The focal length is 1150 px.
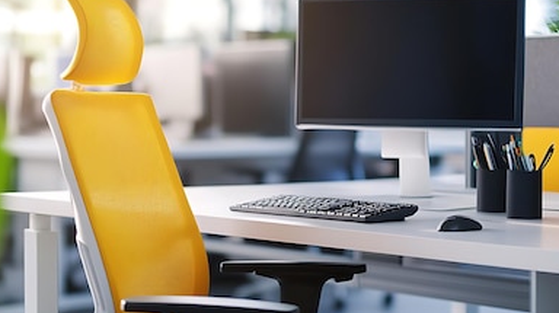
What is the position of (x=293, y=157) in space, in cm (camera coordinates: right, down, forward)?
(6, 1, 515)

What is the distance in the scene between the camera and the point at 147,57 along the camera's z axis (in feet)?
17.8

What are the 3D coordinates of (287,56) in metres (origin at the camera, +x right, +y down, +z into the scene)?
(0.04, -0.46, 5.23)

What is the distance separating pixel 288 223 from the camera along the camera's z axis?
1888 mm

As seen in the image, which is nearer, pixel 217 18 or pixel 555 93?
pixel 555 93

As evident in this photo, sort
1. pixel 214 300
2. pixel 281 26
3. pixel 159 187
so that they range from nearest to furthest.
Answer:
pixel 214 300
pixel 159 187
pixel 281 26

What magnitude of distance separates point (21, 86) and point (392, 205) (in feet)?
13.5

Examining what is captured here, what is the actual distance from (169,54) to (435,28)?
10.4ft

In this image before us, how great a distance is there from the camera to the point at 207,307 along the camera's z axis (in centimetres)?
154

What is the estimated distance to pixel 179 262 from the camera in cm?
195

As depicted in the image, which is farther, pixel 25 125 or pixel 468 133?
pixel 25 125

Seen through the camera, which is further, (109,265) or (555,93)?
(555,93)

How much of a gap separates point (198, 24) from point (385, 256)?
7332 mm

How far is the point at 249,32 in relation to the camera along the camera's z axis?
23.0 ft

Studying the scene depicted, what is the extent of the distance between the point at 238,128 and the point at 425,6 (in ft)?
11.1

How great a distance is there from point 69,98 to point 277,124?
12.1 ft

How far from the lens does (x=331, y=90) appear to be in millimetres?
2393

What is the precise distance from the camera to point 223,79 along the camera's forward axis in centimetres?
549

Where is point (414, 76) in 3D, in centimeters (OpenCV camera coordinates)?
(27, -16, 229)

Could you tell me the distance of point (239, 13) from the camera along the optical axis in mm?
9555

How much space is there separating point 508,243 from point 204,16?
821 cm

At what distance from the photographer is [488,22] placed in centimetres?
221

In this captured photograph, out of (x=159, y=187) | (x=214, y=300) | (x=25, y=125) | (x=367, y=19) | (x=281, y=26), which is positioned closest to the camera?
(x=214, y=300)
